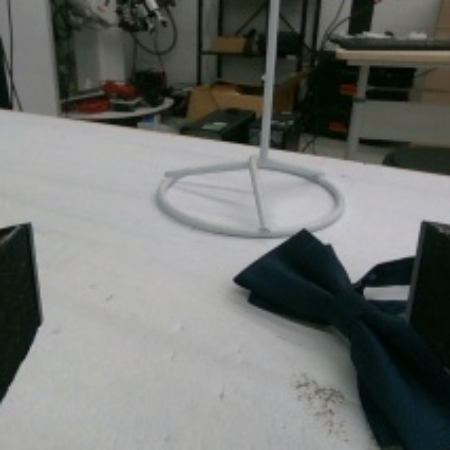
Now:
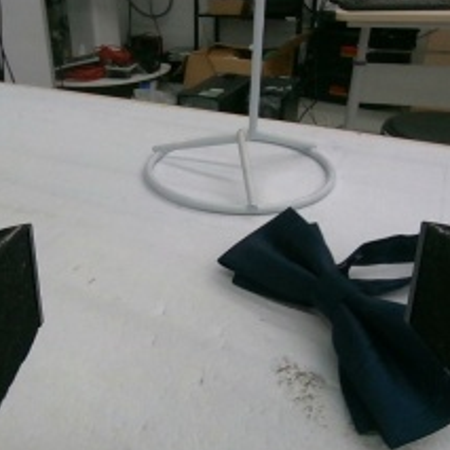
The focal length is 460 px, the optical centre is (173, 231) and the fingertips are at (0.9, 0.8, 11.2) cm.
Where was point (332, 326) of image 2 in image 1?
[350, 343]
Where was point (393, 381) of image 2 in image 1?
[414, 396]
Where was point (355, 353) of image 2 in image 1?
[375, 369]
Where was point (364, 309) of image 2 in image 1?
[382, 326]
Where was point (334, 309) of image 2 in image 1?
[352, 326]
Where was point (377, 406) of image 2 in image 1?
[398, 421]
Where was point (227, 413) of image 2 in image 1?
[248, 426]
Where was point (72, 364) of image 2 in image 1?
[93, 377]
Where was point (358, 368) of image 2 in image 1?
[378, 384]
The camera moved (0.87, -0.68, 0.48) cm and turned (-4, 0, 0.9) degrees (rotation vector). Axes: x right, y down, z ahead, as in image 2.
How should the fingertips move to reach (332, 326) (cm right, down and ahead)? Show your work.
Match in image 1: (350, 343)
Lens distortion: small
Without the rotation = (350, 343) rotated by (4, 0, -0.9) degrees = (349, 307)
Shift in y = 307 − 326 = -19 px
Pixels from centre = 307 − 231 = 76 px
Depth = (focal length × move down − pixels from centre × move ahead) ÷ shift = (460 × (-0.68) − 76 × 0.48) ÷ (-19) = (-312.8 − 36.48) ÷ (-19) = -349.28 ÷ (-19) = 18.4 cm
Right of the camera = (x − centre x) × depth ÷ focal length = (332 − 173) × 18.4 ÷ 460 = 6.4 cm
Down from the camera = (y − centre y) × depth ÷ focal length = (326 − 231) × 18.4 ÷ 460 = 3.8 cm
Offset = (right, down, depth) − fingertips = (6.4, 3.8, 18.4) − (0.9, 0.8, 11.2) = (5.5, 3.0, 7.2) cm
Would the fingertips close on that exact spot? no
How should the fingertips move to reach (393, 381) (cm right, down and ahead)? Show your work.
Match in image 1: (414, 396)
Lens distortion: small
Without the rotation = (414, 396) rotated by (4, 0, -0.9) degrees = (411, 357)
Shift in y = 357 − 381 = -24 px
Pixels from centre = 357 − 231 = 126 px
Depth = (focal length × move down − pixels from centre × move ahead) ÷ shift = (460 × (-0.68) − 126 × 0.48) ÷ (-24) = (-312.8 − 60.48) ÷ (-24) = -373.28 ÷ (-24) = 15.6 cm
Right of the camera = (x − centre x) × depth ÷ focal length = (393 − 173) × 15.6 ÷ 460 = 7.5 cm
Down from the camera = (y − centre y) × depth ÷ focal length = (381 − 231) × 15.6 ÷ 460 = 5.1 cm
Offset = (right, down, depth) − fingertips = (7.5, 5.1, 15.6) − (0.9, 0.8, 11.2) = (6.6, 4.3, 4.4) cm
Would the fingertips close on that exact spot? no
